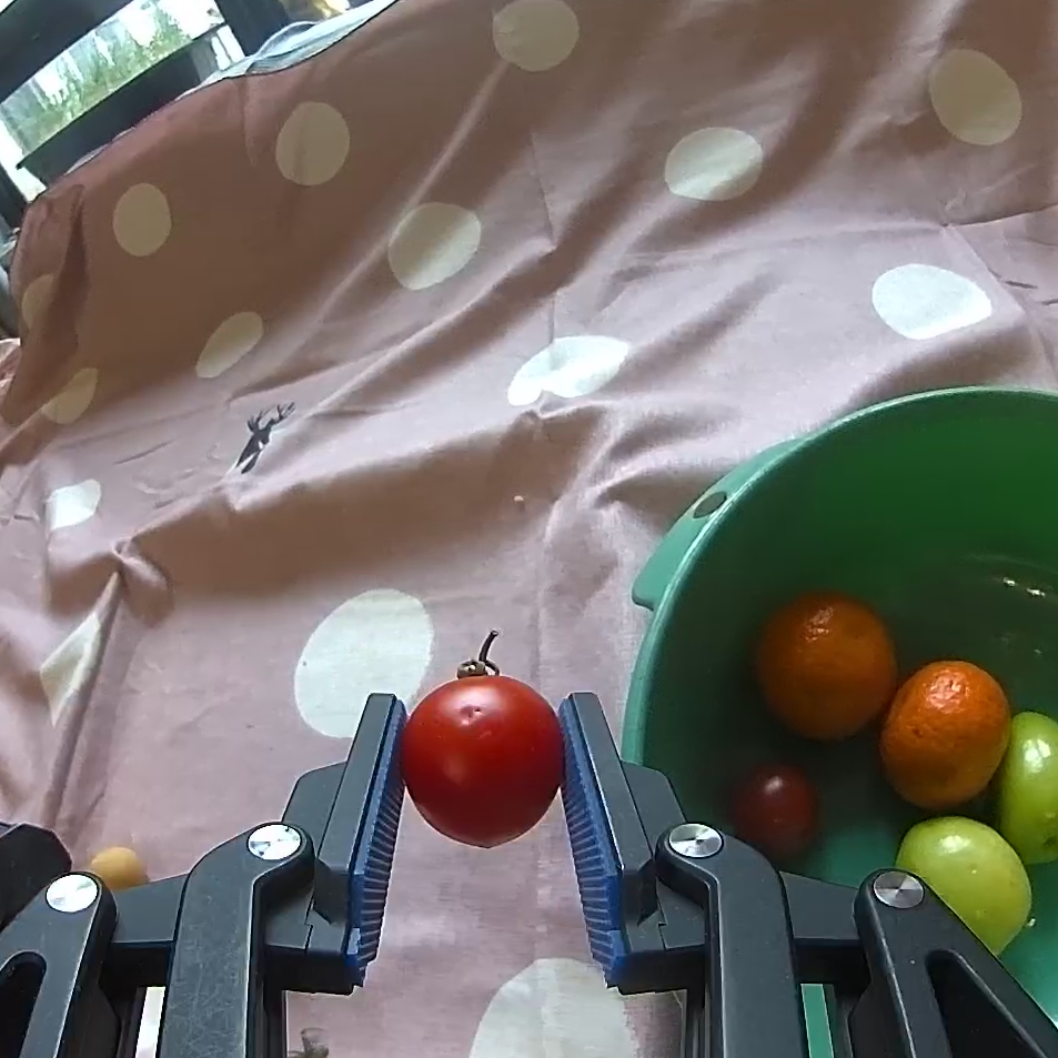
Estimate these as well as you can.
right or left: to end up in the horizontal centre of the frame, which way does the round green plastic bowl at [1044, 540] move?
left

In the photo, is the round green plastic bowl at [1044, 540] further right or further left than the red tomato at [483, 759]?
right

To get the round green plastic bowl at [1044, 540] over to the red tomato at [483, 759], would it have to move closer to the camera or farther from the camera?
closer

